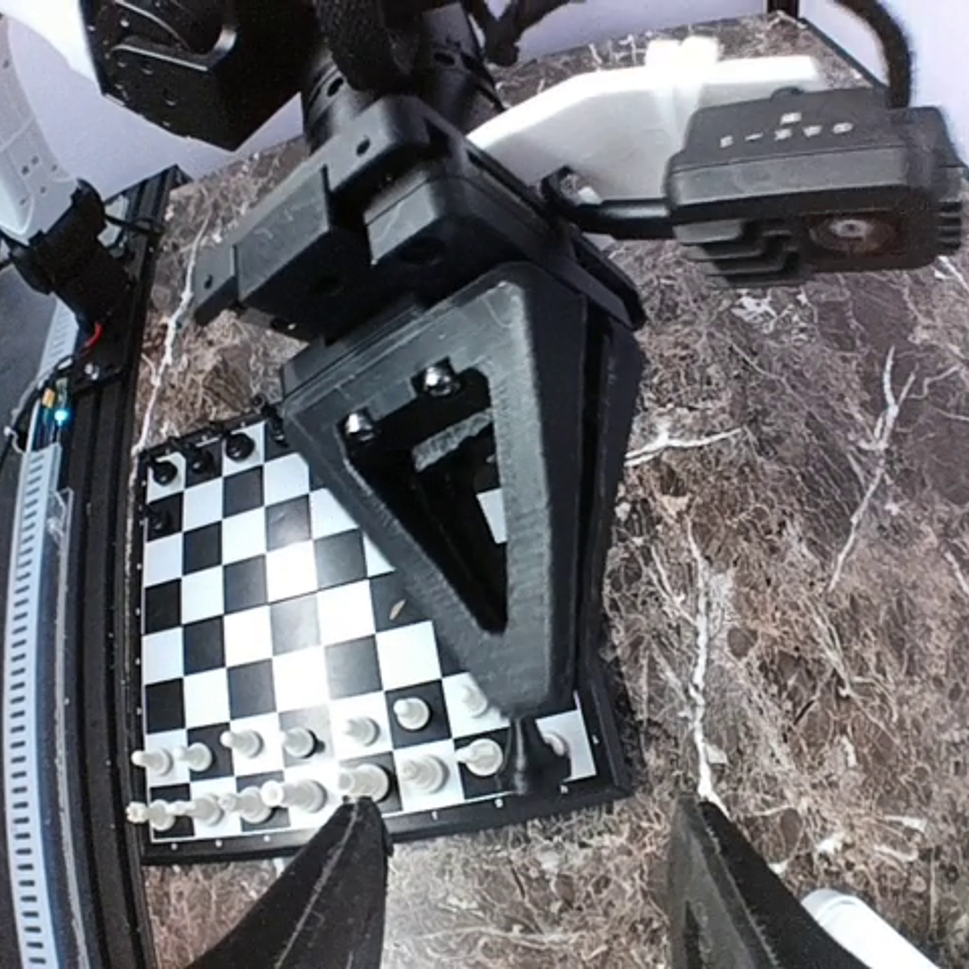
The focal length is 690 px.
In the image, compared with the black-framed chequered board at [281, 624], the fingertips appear lower.
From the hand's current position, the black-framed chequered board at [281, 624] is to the left.
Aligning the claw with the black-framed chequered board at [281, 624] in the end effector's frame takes 5.4 inches left and 5.5 inches down.
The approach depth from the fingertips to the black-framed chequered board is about 9.2 inches.
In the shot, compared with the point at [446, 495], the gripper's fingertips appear lower.
